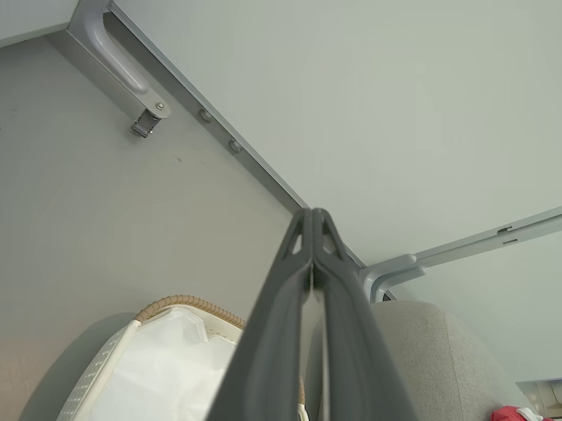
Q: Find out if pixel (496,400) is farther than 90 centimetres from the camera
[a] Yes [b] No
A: [b] No
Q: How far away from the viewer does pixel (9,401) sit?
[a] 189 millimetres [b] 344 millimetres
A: [b] 344 millimetres
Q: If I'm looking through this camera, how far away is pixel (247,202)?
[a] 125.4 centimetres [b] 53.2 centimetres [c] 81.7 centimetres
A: [c] 81.7 centimetres
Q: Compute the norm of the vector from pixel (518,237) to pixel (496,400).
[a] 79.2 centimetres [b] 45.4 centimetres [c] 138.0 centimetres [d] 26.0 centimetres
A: [b] 45.4 centimetres
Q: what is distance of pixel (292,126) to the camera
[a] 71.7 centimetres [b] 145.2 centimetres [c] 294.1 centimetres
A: [a] 71.7 centimetres
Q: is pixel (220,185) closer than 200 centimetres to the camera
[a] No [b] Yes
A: [b] Yes
